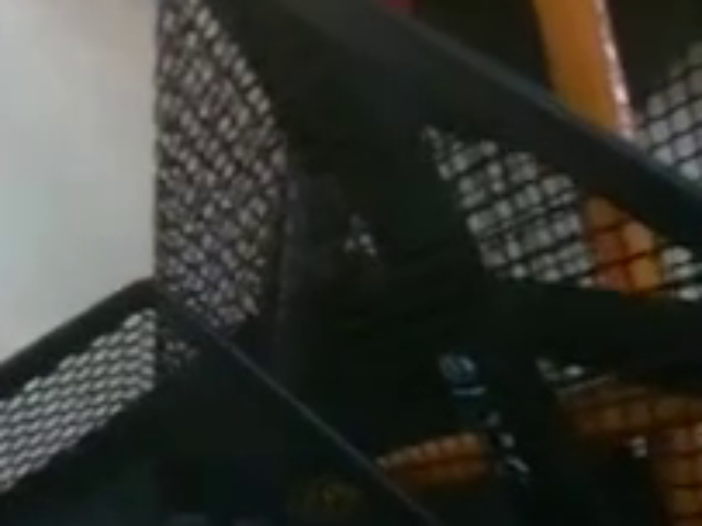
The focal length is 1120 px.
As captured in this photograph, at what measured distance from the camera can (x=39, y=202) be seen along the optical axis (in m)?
0.216

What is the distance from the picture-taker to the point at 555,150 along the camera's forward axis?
0.102 m

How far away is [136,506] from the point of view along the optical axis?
0.539 feet

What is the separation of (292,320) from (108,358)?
0.031 metres

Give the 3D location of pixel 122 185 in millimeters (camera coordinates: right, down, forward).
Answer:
(-46, -16, 222)

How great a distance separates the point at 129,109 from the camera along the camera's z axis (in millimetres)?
238

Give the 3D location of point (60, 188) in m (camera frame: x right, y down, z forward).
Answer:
(-0.058, -0.015, 0.219)

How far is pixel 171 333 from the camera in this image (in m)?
0.156

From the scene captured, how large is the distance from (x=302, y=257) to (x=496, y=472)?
33 mm

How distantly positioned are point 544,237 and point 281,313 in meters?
0.042

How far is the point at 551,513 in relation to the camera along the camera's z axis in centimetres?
13.0

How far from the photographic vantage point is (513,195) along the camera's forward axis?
10.9 centimetres

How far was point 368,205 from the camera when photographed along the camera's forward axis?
0.399ft

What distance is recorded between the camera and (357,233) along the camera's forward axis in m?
0.125

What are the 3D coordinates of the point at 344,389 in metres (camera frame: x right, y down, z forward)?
(-0.001, 0.016, 0.142)

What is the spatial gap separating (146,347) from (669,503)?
72 mm

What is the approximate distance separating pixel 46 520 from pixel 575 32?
0.318 feet
